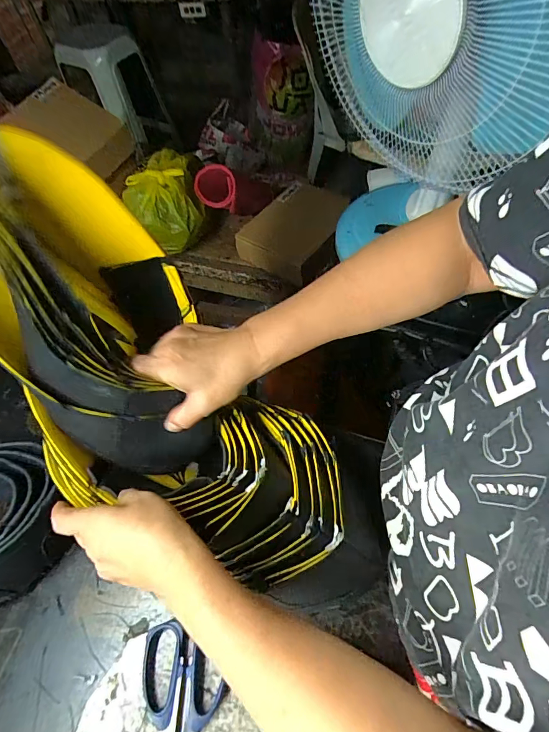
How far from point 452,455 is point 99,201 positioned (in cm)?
39.7

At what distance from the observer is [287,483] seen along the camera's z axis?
38.4cm

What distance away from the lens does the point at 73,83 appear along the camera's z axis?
1.995 metres

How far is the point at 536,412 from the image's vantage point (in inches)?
8.64

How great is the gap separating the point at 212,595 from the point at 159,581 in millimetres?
46

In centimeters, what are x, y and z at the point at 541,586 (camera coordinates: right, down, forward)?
(12.3, 10.2, 18.4)

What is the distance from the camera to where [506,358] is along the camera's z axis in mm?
250

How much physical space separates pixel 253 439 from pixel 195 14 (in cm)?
220.6

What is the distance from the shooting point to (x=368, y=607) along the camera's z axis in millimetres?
403

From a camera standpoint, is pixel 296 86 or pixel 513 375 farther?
pixel 296 86

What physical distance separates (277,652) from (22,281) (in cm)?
32.1

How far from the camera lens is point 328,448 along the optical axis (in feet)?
1.282

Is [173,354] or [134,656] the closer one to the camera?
[173,354]

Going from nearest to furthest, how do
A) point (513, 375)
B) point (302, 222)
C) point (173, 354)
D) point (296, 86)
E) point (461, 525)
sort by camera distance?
point (513, 375)
point (461, 525)
point (173, 354)
point (302, 222)
point (296, 86)

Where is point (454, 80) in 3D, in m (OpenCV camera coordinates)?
(0.179, -0.283, 0.394)

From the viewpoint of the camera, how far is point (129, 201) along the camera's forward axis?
95.5 cm

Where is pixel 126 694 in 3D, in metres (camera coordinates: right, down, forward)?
(-0.137, 0.304, 0.367)

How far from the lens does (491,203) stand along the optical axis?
284 millimetres

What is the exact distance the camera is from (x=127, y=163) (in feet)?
3.488

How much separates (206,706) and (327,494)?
0.711 feet

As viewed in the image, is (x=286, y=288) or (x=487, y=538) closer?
(x=487, y=538)

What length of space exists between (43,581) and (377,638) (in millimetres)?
363

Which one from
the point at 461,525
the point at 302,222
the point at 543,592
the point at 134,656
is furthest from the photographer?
the point at 302,222
